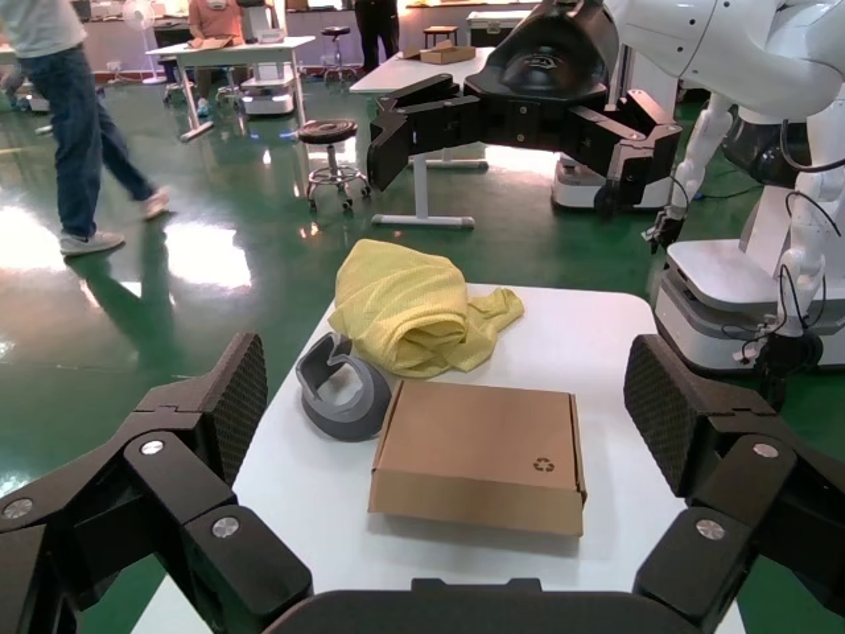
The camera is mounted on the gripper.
**On the screen, which way vertically is the paler tan box at pixel (481, 448) from the yellow cloth at pixel (413, 309)? Up or down?**
down

**Hey, can you tell me if the paler tan box at pixel (481, 448) is narrower than 50 centimetres? Write 1 for yes and 0 for no.**
1

